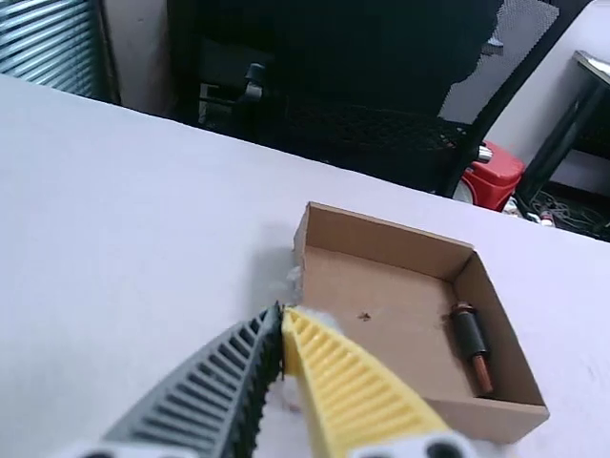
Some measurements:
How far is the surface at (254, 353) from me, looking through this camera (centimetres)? 10.5
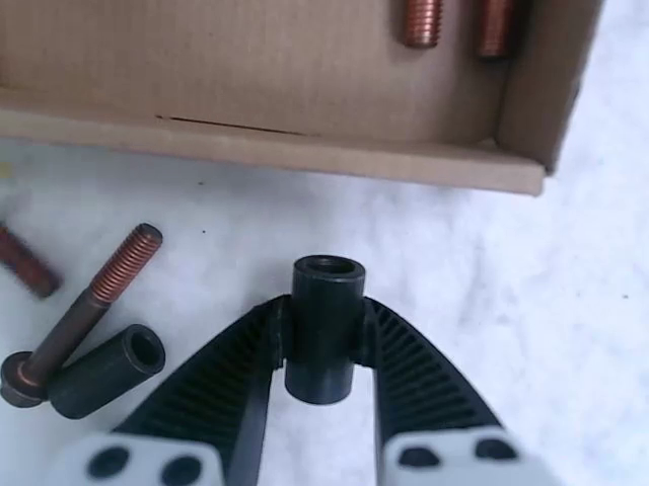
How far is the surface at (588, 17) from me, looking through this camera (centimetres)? 8.7
